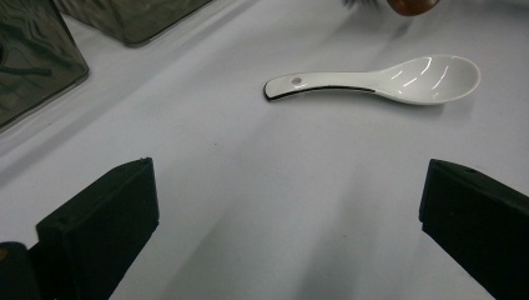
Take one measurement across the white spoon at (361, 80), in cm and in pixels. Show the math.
Real size ≈ 13.1 cm
Opposite edges: (268, 80), (479, 80)
Apparent size = 479 - 268 = 211 px
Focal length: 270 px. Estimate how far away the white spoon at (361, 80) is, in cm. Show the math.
Distance = focal length × real size / apparent size = 270 × 13.1 / 211 = 16.8 cm
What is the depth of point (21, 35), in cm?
13.2
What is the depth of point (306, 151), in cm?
15.3
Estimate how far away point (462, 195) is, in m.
0.068
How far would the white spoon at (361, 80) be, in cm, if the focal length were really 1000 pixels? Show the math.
Distance = focal length × real size / apparent size = 1000 × 13.1 / 211 = 62.1 cm
